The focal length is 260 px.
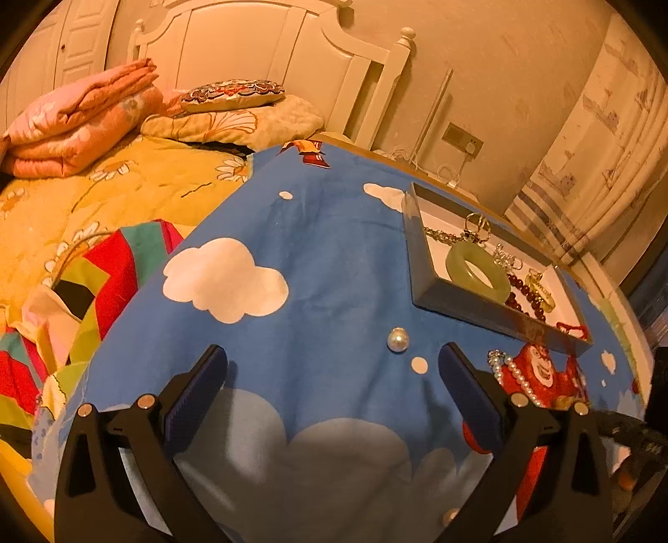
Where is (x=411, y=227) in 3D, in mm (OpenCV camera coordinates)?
(75, -46, 237)

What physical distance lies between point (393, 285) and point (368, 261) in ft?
0.090

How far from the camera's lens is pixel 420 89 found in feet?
2.611

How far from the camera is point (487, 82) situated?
2.243 feet

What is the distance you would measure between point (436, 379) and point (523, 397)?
0.296ft

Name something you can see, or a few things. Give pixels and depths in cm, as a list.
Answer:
- yellow bedspread [125,188]: 41.0 cm
- tray [479,305]: 17.6 cm
- loose pearl [397,339]: 15.1 cm

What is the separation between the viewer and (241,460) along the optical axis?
3.41 inches

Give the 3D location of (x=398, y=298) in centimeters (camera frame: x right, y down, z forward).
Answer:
(4.8, 1.7, 18.7)

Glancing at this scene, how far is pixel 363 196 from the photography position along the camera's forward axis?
28.0 cm

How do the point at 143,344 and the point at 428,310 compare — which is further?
the point at 428,310

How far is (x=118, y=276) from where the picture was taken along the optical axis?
22.4 cm

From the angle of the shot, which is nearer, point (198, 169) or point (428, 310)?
point (428, 310)

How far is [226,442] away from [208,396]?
26 millimetres

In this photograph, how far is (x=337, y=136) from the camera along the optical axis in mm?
909

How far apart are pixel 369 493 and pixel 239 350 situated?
0.099 metres

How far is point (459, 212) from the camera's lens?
29.9cm

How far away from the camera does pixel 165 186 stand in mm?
451

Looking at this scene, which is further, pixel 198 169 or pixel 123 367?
pixel 198 169
